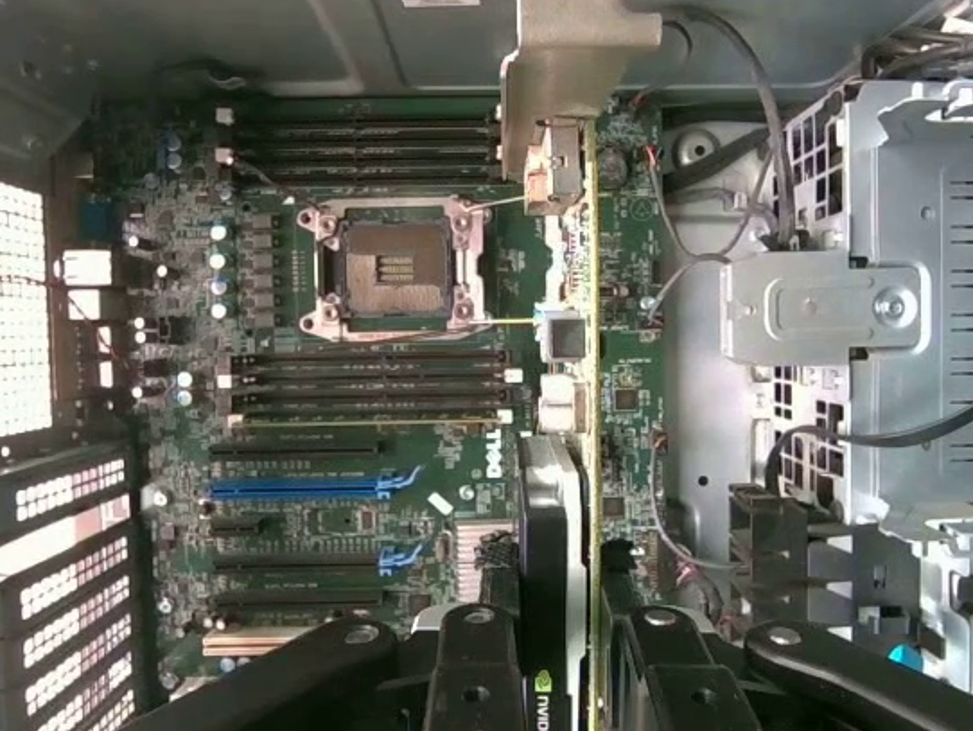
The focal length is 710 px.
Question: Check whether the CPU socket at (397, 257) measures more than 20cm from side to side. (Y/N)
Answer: N

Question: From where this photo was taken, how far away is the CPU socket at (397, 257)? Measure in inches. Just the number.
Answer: 14.8

